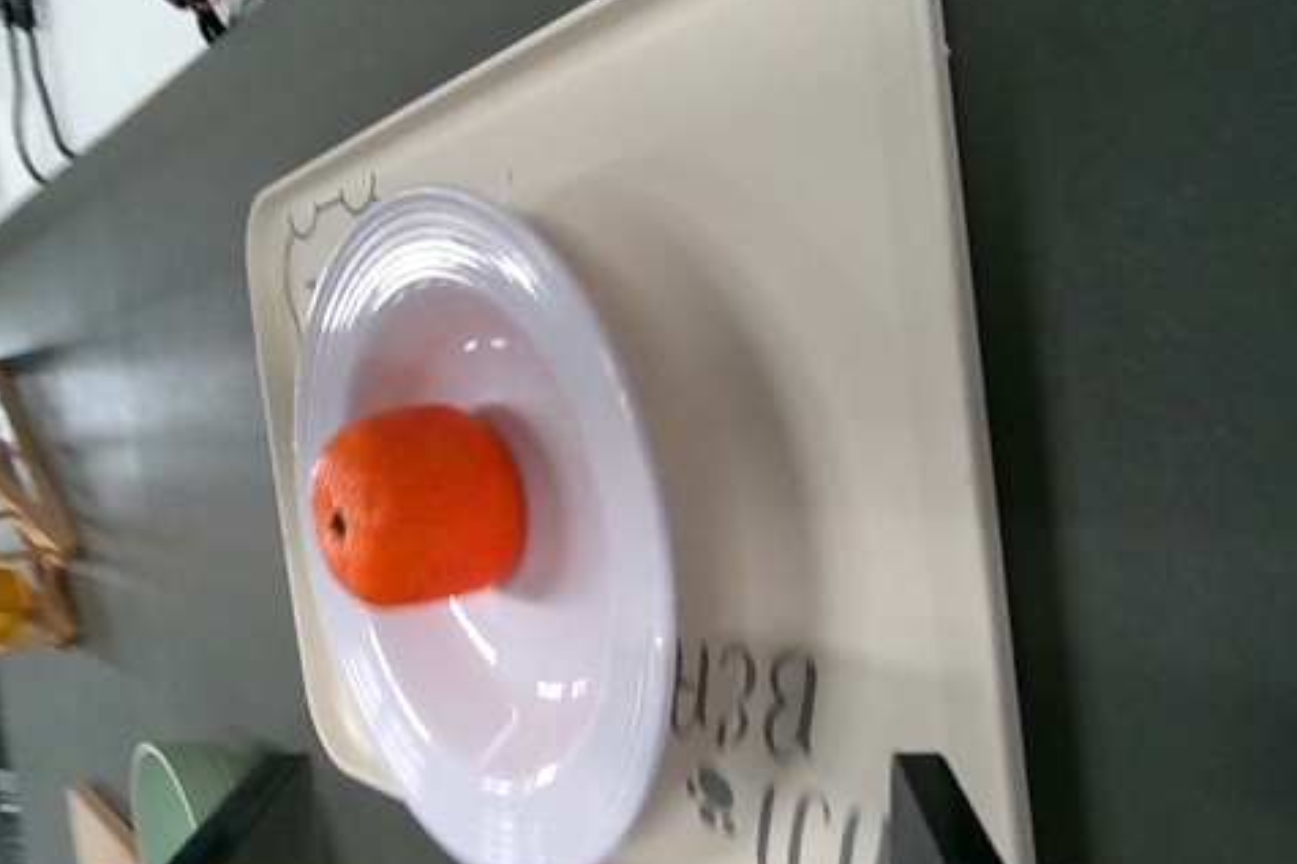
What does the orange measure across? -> 0.067 m wide.
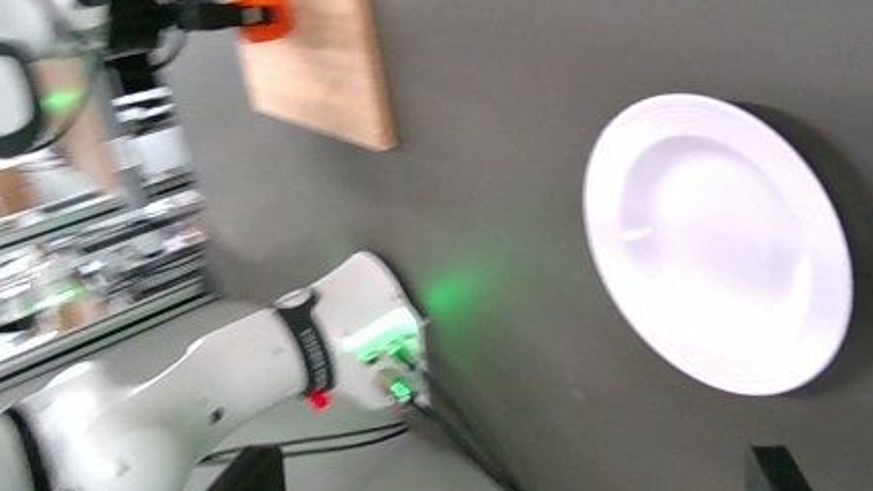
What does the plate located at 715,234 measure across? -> 0.217 m wide.
